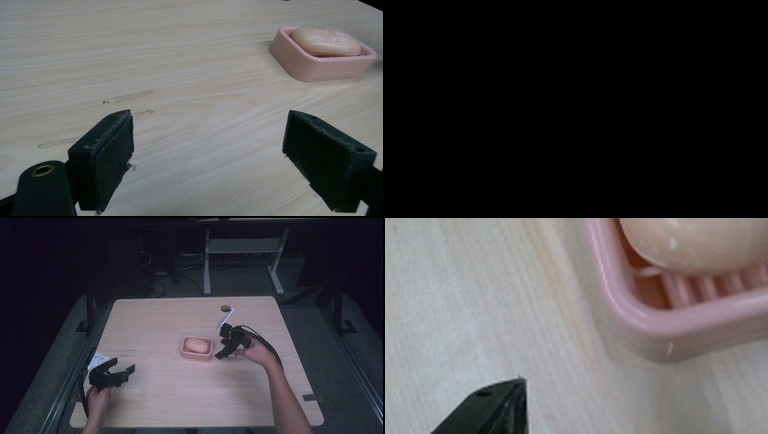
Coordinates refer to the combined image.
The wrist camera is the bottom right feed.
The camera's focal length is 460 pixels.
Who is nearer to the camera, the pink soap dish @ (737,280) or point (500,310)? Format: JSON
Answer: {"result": "pink soap dish @ (737,280)"}
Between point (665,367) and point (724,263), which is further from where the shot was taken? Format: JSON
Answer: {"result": "point (665,367)"}
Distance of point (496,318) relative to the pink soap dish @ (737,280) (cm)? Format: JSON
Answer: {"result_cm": 8.7}
